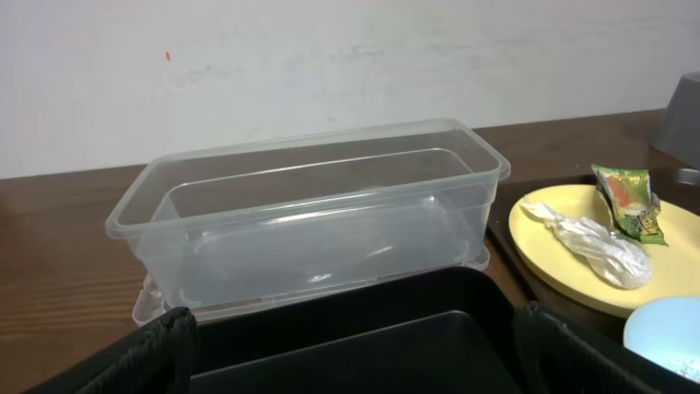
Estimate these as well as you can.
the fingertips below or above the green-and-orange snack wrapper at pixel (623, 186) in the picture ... Below.
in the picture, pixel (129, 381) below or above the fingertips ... Below.
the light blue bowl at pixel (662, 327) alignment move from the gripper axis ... Right: 0.200 meters; down: 0.103 meters.
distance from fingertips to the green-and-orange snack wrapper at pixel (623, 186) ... 0.399 meters.
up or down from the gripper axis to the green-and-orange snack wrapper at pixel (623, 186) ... Down.
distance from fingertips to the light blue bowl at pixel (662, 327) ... 0.245 meters.
